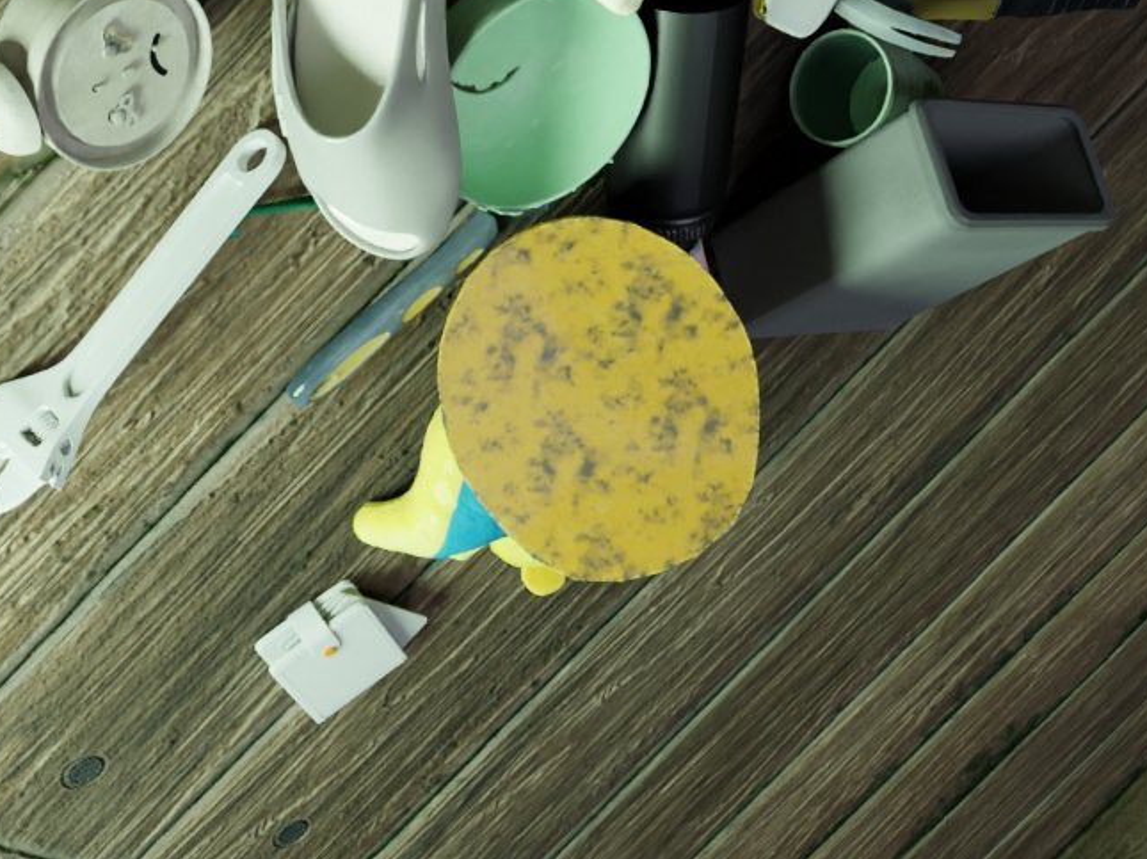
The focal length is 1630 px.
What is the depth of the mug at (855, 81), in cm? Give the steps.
Opposite edges: (800, 131), (923, 59)
Physical size: about 10.3 cm
Apparent size = sqrt((923 - 800)^2 + (131 - 59)^2) = 143 px
Depth = focal length * physical size / apparent size = 1630 * 10.3 / 143 = 117.4 cm
